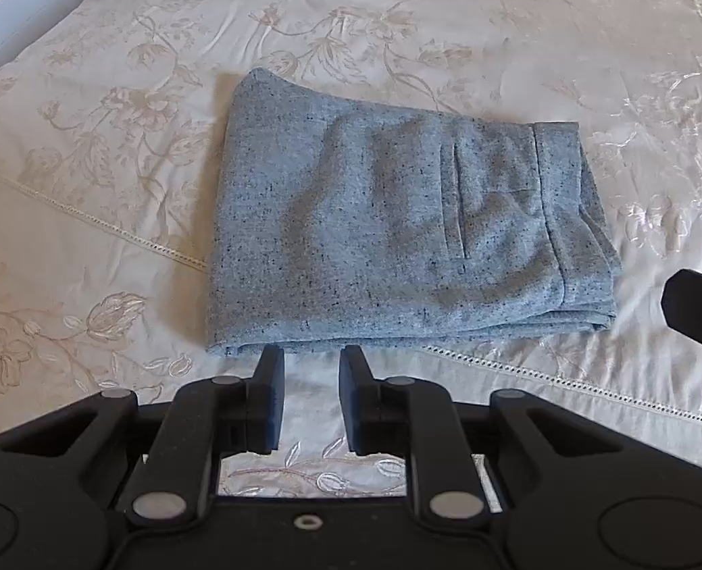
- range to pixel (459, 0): 54.6 cm
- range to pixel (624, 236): 39.5 cm
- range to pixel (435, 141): 39.8 cm
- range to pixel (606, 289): 33.3 cm
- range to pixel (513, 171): 38.5 cm
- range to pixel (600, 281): 33.1 cm
